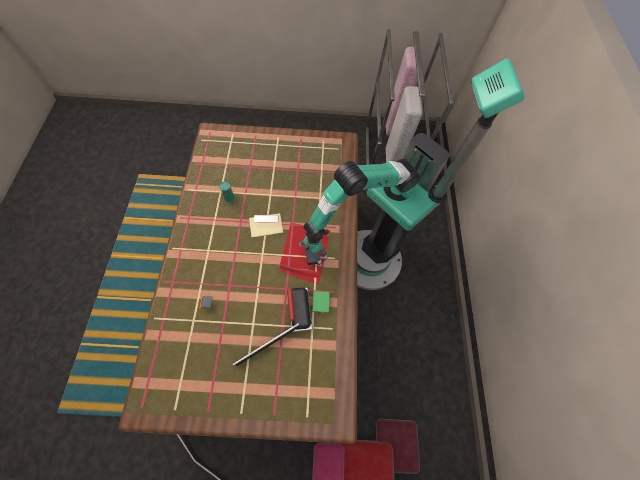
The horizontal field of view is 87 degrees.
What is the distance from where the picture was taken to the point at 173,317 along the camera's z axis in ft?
5.192

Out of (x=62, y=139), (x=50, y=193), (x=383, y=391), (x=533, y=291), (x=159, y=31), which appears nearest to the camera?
(x=533, y=291)

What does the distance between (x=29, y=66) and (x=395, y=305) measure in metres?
3.626

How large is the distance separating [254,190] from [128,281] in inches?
50.54

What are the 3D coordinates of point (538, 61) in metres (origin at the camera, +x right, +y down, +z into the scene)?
(1.216, -0.993, 1.866)

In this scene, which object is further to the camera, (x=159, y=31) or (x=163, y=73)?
(x=163, y=73)

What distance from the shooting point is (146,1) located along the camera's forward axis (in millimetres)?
2363

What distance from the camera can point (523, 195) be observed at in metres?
1.927

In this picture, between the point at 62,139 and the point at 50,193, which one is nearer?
the point at 50,193

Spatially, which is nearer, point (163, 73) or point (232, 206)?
point (232, 206)

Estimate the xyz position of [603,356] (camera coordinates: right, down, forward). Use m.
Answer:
(1.132, 0.465, 1.339)

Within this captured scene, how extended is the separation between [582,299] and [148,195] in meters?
2.915

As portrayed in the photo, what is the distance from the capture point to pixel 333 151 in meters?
2.040

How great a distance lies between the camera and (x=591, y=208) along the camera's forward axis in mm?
1443

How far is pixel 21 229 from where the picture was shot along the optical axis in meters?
2.589

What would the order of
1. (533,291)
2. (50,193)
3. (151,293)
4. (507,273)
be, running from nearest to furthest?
(533,291), (507,273), (151,293), (50,193)

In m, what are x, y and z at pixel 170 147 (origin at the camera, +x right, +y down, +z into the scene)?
(-1.328, -0.821, 2.978)

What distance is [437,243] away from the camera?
2.675 meters

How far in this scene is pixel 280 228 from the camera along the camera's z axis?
5.889 feet

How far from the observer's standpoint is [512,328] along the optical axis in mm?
1953

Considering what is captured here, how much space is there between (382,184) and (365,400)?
4.911ft

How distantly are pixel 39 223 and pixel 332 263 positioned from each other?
2.433 metres

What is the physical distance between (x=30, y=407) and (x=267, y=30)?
2.992 metres
